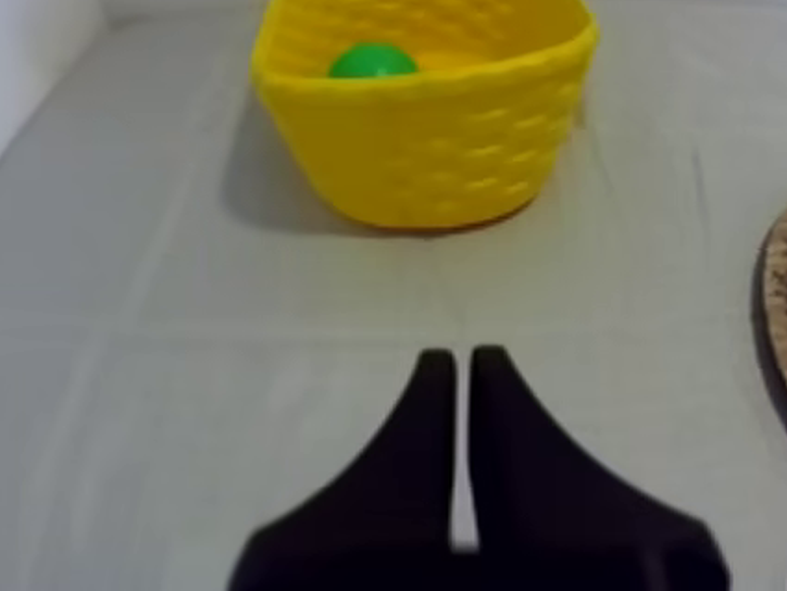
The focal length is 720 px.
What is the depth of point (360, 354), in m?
0.375
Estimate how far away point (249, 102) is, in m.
0.571
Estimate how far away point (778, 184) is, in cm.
45.3
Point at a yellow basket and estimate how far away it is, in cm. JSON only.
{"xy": [423, 147], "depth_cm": 37.8}
